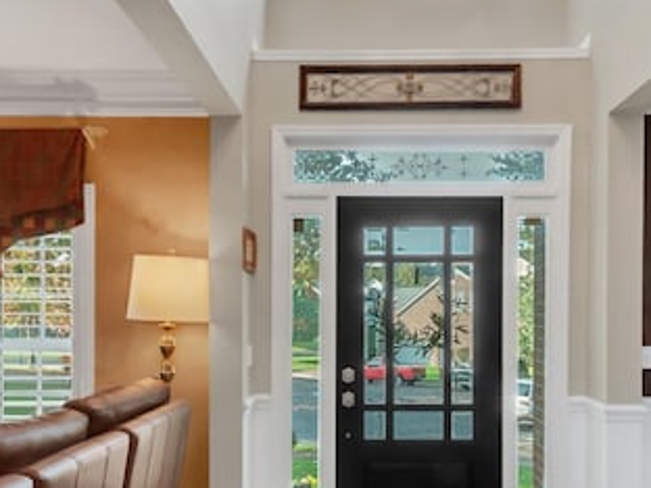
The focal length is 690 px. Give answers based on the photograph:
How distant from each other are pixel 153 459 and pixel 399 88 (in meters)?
2.40

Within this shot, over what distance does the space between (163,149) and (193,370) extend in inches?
51.8

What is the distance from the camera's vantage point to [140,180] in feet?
13.7

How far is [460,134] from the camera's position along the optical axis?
3974 millimetres

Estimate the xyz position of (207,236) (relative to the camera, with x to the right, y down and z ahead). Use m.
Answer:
(-0.69, -0.03, 4.10)

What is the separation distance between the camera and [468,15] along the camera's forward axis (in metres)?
4.54

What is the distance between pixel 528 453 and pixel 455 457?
0.43 m

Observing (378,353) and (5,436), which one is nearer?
(5,436)

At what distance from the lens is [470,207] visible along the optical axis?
4.05 metres

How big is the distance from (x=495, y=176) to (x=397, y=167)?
565mm

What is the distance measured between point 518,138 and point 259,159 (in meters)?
1.46

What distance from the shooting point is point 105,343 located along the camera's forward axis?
406 cm

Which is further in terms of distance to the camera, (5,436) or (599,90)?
(599,90)

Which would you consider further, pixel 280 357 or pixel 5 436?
pixel 280 357

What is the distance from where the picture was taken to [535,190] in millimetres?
4031

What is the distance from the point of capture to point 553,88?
157 inches

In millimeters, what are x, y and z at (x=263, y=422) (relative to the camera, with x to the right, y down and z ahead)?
(-351, 1018, 3858)

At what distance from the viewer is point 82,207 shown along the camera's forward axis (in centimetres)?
407

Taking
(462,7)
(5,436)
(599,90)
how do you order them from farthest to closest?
(462,7) → (599,90) → (5,436)

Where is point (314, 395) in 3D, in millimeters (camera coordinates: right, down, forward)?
(-68, 885, 3968)

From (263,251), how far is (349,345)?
73 cm

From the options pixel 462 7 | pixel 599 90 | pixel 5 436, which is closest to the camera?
pixel 5 436

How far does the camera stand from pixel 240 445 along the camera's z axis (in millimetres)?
3550
